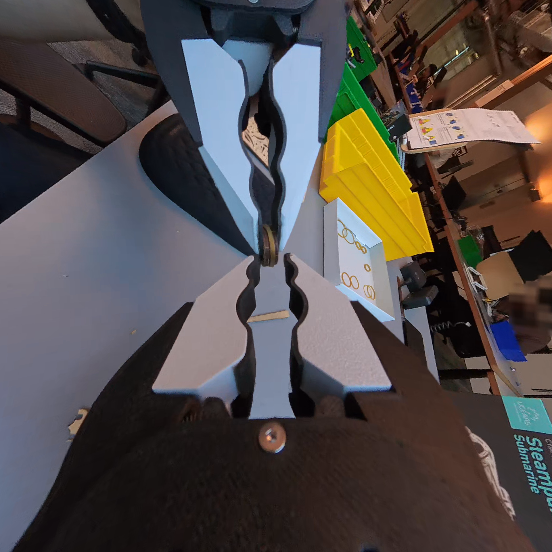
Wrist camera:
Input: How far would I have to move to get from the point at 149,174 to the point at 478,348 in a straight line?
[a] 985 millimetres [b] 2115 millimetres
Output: [b] 2115 millimetres
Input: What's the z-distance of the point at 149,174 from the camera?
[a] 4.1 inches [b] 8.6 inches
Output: [b] 8.6 inches
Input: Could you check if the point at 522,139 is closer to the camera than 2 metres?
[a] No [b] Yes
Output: [b] Yes
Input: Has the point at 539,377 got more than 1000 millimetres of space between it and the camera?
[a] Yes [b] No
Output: [a] Yes
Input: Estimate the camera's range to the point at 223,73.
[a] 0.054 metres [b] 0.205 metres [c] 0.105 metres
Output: [c] 0.105 metres
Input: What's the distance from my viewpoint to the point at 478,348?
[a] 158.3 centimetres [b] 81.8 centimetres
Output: [a] 158.3 centimetres
